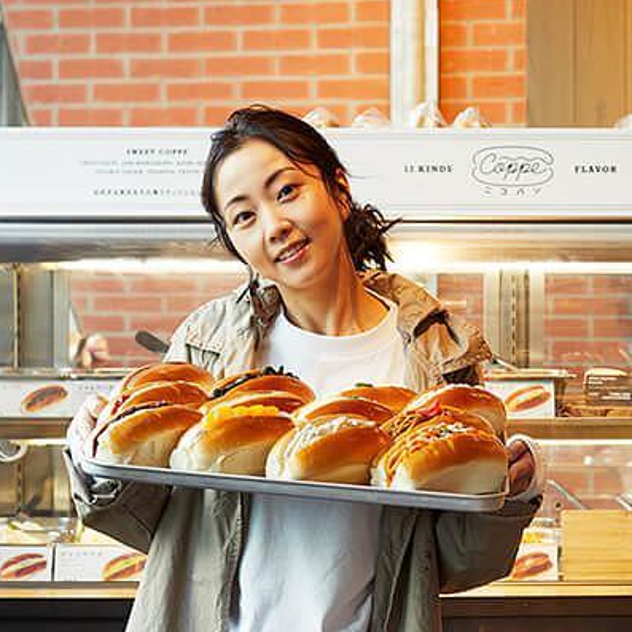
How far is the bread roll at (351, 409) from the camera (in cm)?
189.1
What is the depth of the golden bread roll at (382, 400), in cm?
192.9
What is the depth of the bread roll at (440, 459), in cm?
178.9
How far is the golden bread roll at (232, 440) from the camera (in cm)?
187.7
